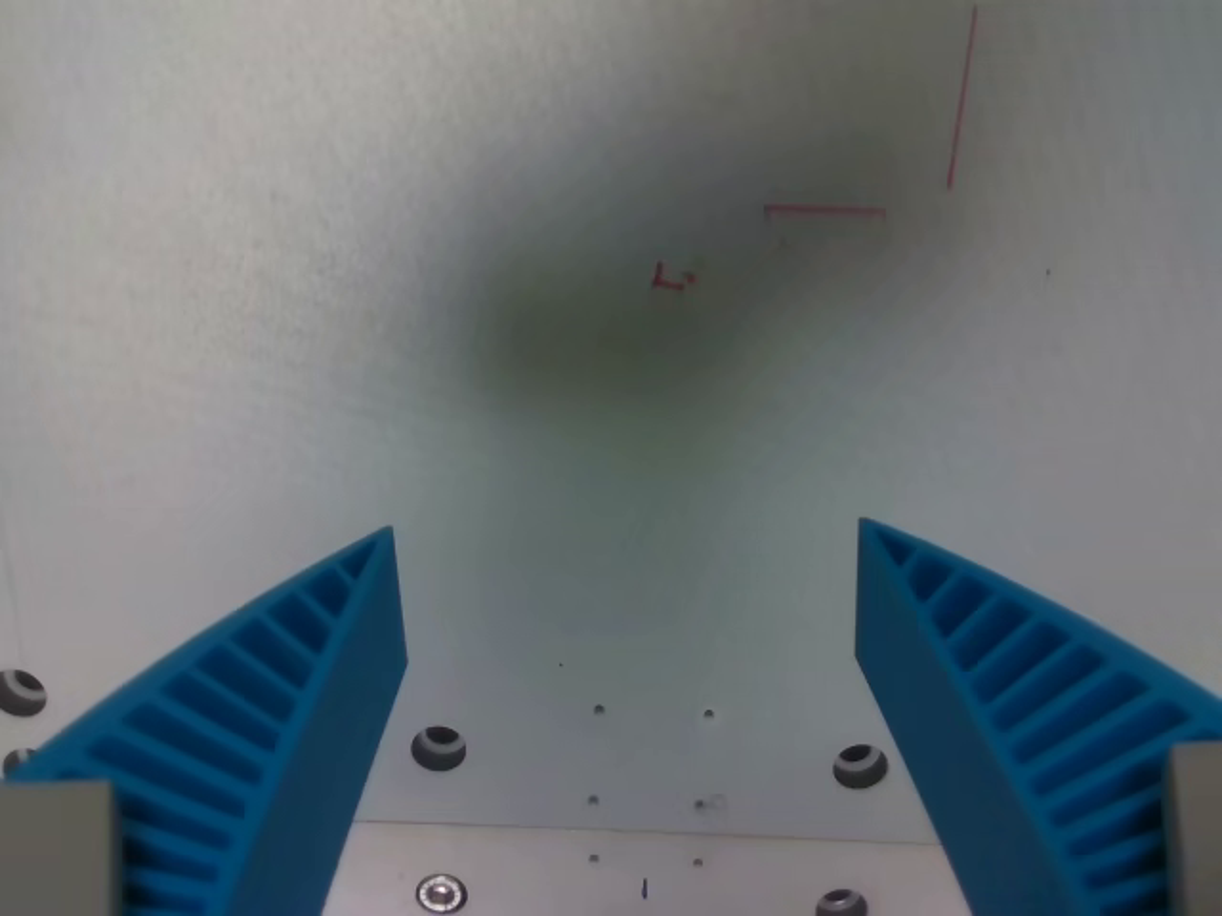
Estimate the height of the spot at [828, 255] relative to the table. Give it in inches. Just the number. 0.0
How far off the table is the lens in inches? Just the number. 12.5
